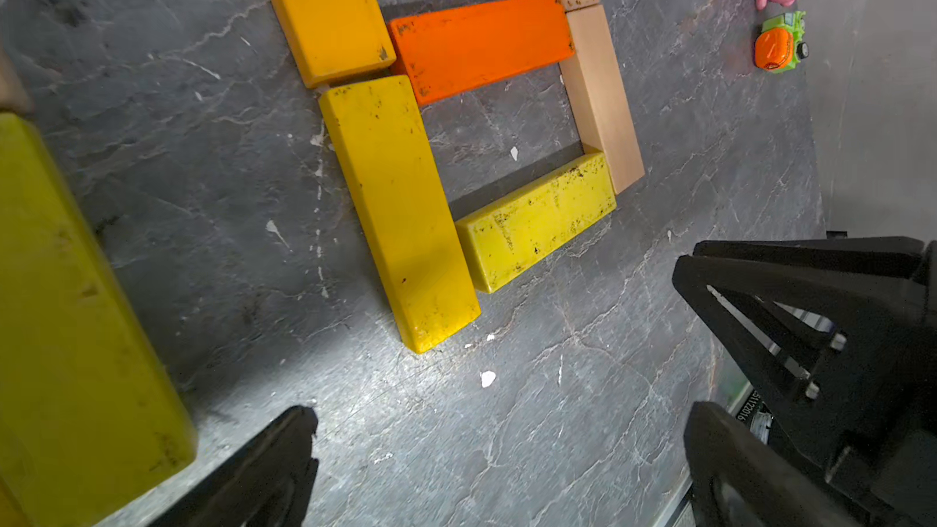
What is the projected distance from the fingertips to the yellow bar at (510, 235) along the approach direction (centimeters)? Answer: 8.1
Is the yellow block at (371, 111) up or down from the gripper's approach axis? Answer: up
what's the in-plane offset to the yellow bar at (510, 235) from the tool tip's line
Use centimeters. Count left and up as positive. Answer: (-0.3, 0.6)
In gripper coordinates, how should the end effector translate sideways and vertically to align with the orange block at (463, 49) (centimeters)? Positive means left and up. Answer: (1.5, 7.3)
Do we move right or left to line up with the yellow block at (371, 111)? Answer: left
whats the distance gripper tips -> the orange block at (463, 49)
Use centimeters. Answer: 12.6
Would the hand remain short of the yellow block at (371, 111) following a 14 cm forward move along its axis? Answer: No.
